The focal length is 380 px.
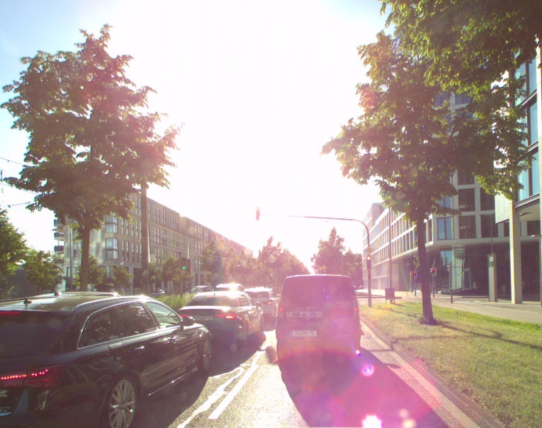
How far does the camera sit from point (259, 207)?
79.1 ft

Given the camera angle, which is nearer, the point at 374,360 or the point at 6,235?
the point at 374,360

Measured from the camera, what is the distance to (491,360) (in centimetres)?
605

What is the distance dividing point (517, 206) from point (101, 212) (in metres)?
27.0

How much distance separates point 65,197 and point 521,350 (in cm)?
1340

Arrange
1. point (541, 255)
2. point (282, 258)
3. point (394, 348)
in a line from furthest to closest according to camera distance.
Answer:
point (282, 258) → point (541, 255) → point (394, 348)

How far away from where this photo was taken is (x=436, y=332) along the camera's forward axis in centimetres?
1001

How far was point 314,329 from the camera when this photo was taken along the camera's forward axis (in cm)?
728

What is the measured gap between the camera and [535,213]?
27241mm

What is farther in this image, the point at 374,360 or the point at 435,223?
the point at 435,223

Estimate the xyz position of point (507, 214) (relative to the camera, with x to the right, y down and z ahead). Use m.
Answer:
(19.65, -0.07, 29.73)

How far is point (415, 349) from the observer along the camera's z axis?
24.0ft

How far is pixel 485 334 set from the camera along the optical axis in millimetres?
9311

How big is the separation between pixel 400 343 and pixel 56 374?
730 cm

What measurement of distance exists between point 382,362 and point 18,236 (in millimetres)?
26267

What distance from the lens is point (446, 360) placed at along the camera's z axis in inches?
245

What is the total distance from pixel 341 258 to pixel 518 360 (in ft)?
196

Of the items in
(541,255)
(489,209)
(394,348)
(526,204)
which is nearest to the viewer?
(394,348)

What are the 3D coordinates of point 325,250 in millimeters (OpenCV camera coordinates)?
(10339, 6572, 68801)

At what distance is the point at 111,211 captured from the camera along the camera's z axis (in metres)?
17.2

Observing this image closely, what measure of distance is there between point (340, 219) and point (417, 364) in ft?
57.8

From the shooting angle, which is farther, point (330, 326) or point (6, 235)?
point (6, 235)

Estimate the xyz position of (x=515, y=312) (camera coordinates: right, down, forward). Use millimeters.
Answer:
(13079, 5063, 18289)
